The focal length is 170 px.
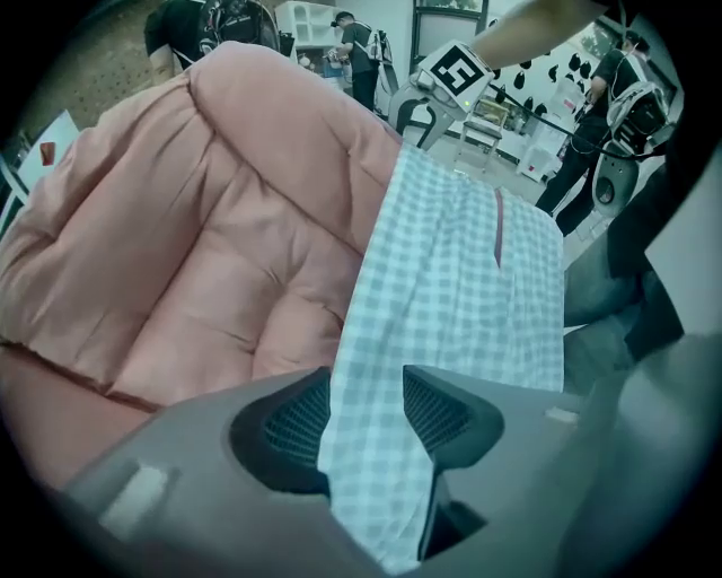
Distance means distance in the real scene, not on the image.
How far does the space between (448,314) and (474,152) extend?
2549 millimetres

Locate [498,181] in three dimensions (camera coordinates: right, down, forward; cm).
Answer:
(137.8, -103.1, 132.3)

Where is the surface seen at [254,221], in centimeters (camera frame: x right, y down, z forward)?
(-14.9, -8.2, 20.4)

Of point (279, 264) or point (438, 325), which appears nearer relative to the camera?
point (438, 325)

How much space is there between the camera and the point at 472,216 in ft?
0.705

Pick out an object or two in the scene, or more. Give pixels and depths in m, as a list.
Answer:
- checked cloth [452,272]: 0.193 m

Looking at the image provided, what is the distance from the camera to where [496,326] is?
168mm

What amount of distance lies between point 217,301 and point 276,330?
0.097 m

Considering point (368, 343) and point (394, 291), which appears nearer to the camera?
point (368, 343)

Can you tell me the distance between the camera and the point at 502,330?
0.165 meters

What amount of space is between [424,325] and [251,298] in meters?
0.224

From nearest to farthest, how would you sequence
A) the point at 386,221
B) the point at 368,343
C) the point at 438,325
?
the point at 368,343, the point at 438,325, the point at 386,221

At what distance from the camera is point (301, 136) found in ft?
0.609

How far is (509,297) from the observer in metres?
0.177

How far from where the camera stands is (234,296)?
191 mm

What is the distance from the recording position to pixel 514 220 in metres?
0.201

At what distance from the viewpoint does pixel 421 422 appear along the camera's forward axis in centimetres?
8.5

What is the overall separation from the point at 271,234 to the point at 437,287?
0.231m
